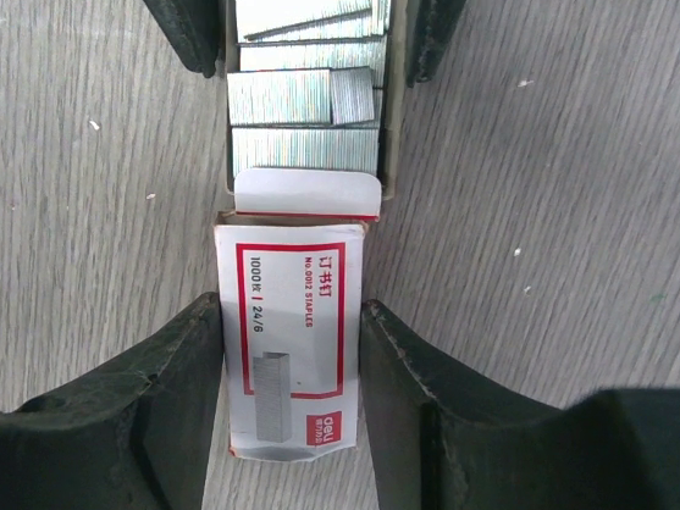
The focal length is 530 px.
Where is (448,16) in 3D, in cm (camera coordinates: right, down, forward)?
(2.0, -4.5, 10.0)

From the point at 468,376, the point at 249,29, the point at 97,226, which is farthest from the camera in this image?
the point at 97,226

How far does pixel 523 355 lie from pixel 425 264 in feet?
0.135

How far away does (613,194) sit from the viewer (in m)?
0.145

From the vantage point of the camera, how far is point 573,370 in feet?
0.527

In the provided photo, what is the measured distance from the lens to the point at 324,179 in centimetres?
12.3

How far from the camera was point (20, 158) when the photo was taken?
5.34 inches

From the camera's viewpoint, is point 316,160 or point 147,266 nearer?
point 316,160

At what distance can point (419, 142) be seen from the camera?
139 mm

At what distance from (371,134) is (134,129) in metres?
0.063

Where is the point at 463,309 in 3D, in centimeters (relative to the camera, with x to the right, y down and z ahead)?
(3.5, 1.5, 15.4)

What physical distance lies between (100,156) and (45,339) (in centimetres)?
6.0

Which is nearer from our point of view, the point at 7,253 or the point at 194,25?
the point at 194,25

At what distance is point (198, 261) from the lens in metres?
0.147

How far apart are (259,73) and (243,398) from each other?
0.267ft

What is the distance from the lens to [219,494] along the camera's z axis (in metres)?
0.172

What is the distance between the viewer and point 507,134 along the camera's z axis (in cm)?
13.9

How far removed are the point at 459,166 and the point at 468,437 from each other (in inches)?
3.83

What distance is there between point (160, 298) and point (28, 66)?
7.1 cm

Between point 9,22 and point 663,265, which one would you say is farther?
point 663,265

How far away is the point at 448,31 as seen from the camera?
10.4cm

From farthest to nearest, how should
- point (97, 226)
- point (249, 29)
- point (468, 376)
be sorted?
point (97, 226), point (249, 29), point (468, 376)

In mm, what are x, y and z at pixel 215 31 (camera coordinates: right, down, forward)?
(-28, -51, 116)
